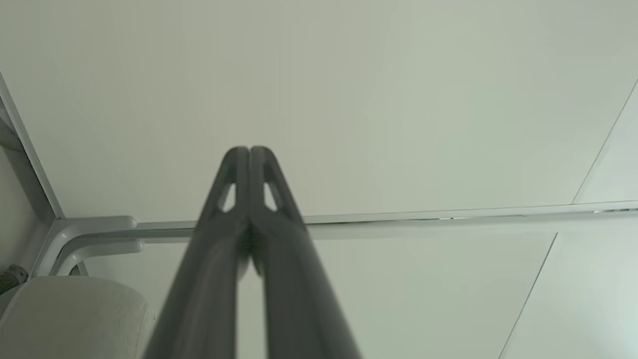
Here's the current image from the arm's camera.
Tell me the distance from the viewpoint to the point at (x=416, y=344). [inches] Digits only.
50.7

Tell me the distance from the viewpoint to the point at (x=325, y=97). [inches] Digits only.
29.2

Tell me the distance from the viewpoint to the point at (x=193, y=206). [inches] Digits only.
34.7

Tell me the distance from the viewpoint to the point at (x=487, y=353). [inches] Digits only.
53.0

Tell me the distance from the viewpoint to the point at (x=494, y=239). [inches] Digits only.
40.4

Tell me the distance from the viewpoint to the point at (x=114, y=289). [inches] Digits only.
26.7

